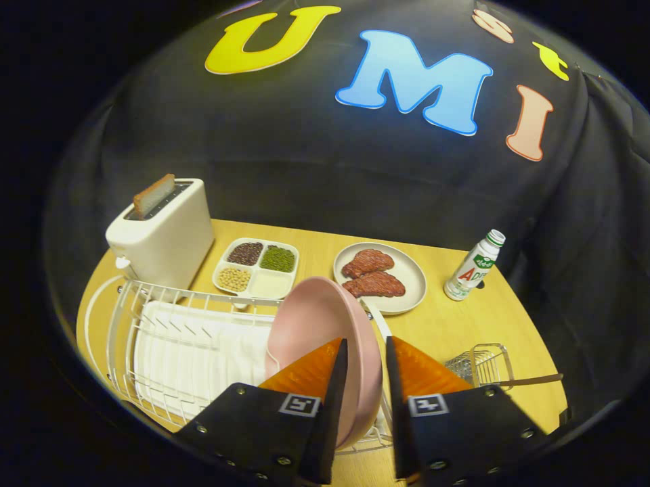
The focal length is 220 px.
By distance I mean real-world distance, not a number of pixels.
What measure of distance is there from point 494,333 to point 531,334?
0.14m

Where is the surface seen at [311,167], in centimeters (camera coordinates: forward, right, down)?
(50.9, -4.0, -21.0)

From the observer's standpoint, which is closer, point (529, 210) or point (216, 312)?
point (216, 312)

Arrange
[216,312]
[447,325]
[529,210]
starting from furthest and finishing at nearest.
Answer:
[529,210] > [447,325] > [216,312]

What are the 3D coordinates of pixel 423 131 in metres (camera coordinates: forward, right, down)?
(0.428, 0.216, -0.313)

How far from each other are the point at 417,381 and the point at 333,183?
0.52 m

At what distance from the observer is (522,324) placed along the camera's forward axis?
0.35 m

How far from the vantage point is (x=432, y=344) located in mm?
328

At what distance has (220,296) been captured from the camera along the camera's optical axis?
0.28 metres

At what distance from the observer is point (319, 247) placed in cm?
52.9

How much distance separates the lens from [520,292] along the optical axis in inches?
24.31

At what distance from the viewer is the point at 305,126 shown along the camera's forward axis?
445 millimetres

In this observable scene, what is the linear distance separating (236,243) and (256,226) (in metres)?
0.11

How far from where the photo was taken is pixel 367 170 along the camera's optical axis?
0.51 metres

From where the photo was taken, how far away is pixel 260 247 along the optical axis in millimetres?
482

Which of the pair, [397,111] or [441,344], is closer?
[441,344]

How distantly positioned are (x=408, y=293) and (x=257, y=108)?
23.29 inches
